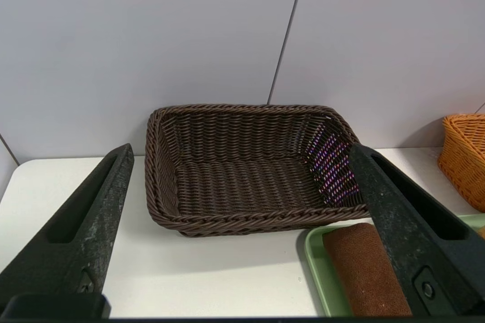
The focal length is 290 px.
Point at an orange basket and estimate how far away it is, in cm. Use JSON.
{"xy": [473, 155], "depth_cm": 46.9}
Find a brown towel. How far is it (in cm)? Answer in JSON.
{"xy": [354, 245], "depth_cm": 36.1}
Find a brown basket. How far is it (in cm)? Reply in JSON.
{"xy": [248, 173], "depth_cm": 48.3}
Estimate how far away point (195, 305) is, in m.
0.350
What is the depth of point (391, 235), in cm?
9.0
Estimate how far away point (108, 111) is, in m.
0.426
